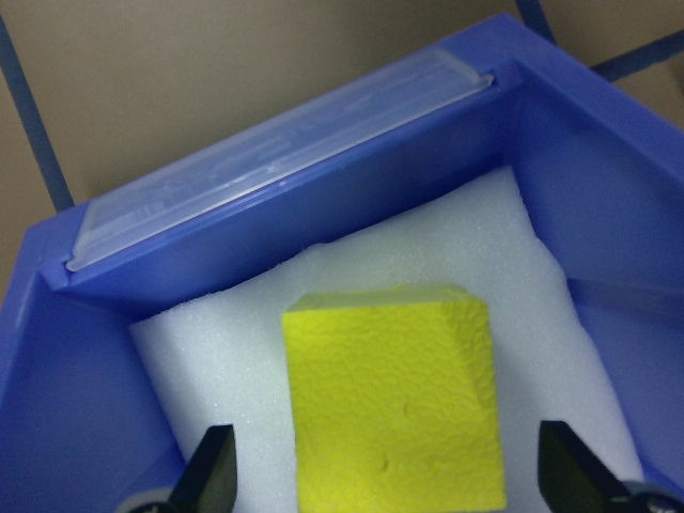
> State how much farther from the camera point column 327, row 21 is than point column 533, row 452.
Relative to point column 533, row 452, point column 327, row 21 is further back by 1.4 inches.
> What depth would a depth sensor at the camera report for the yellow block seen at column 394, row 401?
From the lens, the yellow block seen at column 394, row 401 is about 5.5 inches away.
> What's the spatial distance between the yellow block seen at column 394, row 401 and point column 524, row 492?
Straight-line distance, the yellow block seen at column 394, row 401 to point column 524, row 492: 3.8 inches.
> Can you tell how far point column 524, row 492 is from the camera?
Seen from the camera, point column 524, row 492 lies at a depth of 7.8 inches.
